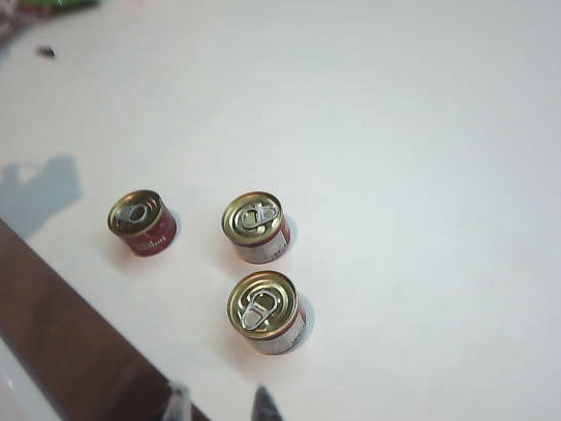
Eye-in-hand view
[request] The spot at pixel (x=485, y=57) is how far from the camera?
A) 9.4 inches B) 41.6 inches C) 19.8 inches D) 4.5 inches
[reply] C
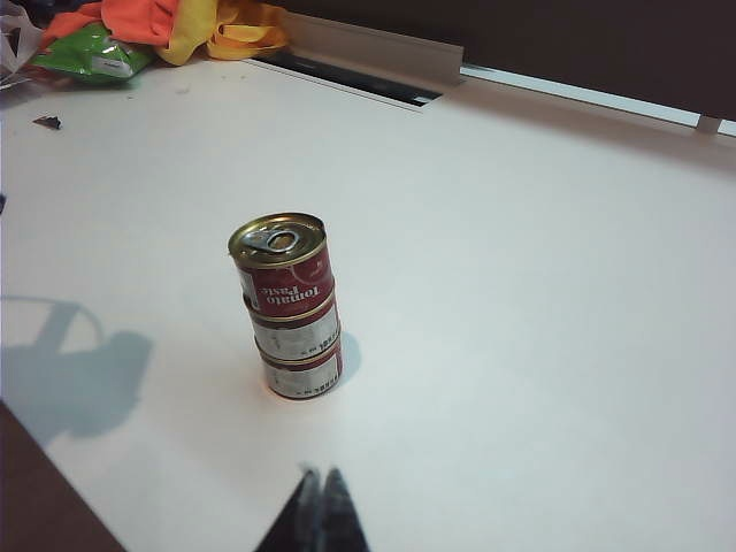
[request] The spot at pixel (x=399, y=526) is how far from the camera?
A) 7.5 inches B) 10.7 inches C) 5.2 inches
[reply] B
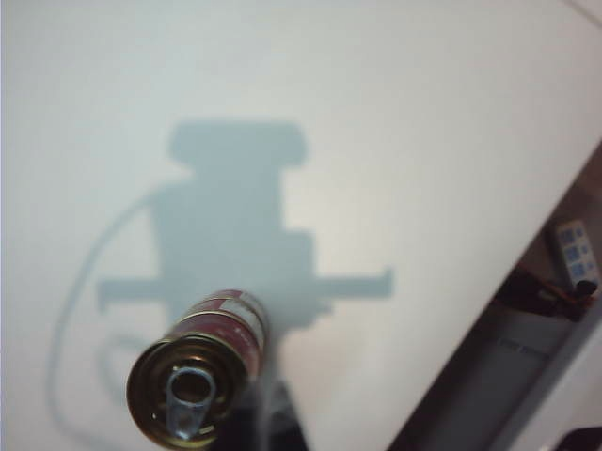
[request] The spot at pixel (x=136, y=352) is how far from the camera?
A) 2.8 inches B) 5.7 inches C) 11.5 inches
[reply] C
